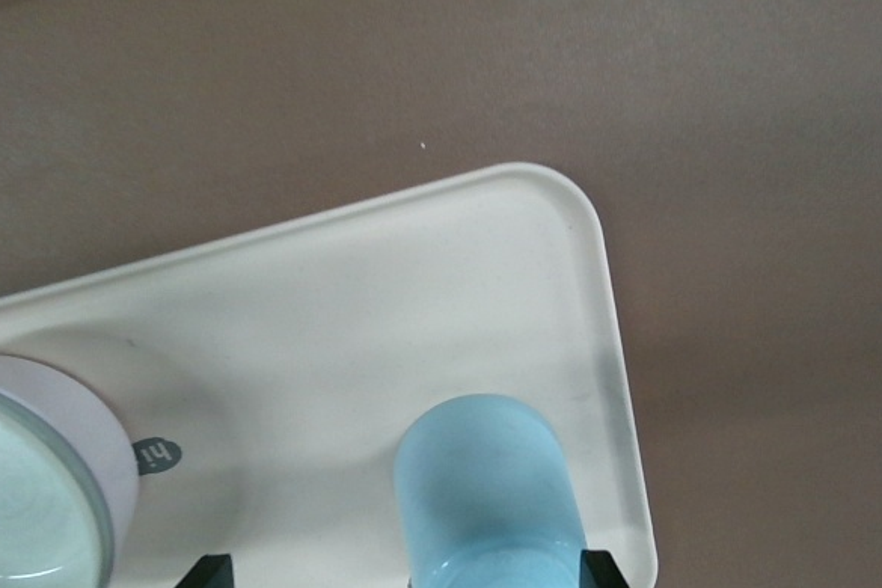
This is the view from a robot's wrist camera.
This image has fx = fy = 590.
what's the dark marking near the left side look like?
It's a small dark grey speech-bubble shape with "hi" in light letters, upside down in this view.
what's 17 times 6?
17 times 6 is 102.
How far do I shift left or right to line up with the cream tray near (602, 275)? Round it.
In the left-right direction, the cream tray near (602, 275) is displaced from the claw by 3 inches right.
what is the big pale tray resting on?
a plain brown surface
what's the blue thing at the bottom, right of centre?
a light blue cup
